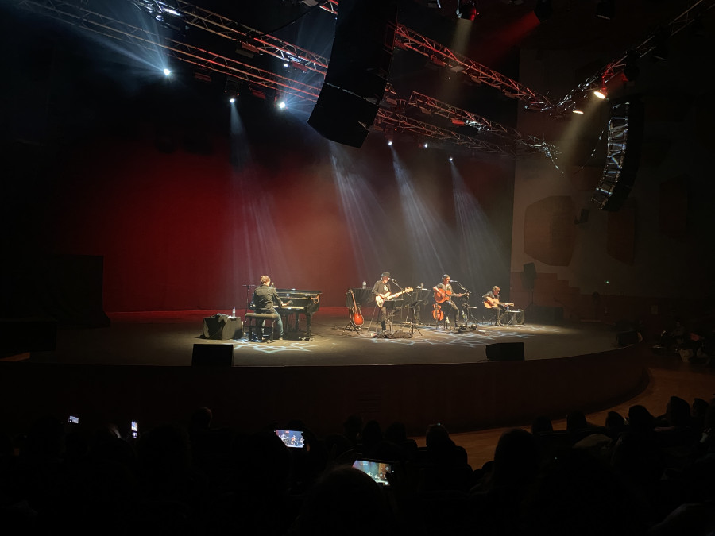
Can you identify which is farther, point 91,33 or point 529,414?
point 91,33

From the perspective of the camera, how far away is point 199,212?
41.2 ft

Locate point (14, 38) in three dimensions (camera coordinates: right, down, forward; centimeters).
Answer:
(-615, -412, 915)

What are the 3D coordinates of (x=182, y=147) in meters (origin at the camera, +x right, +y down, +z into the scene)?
(-4.19, -2.89, 12.21)

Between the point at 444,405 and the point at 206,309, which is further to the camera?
the point at 206,309

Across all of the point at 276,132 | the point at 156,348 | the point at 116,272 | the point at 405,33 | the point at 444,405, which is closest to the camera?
the point at 444,405

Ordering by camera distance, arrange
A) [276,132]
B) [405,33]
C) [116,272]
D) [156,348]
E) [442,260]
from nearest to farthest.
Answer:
1. [156,348]
2. [405,33]
3. [116,272]
4. [276,132]
5. [442,260]

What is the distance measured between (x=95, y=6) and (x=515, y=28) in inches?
370

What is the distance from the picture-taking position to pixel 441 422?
6.18 metres

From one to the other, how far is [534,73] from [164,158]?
1098cm

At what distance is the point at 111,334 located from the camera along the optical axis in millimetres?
8820

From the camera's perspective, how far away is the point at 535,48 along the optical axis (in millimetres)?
14977

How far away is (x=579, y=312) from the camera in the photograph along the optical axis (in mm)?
15203

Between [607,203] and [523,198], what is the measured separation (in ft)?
25.9

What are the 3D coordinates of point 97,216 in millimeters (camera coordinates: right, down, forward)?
(-5636, -1119, 11047)

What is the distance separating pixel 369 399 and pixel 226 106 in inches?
371

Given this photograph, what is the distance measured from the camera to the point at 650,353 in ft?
41.0

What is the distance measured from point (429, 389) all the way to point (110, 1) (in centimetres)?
873

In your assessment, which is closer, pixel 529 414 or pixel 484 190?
pixel 529 414

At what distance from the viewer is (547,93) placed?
13.6 m

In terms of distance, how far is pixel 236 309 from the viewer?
13047mm

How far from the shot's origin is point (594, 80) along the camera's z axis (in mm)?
10078

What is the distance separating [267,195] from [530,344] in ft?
25.4
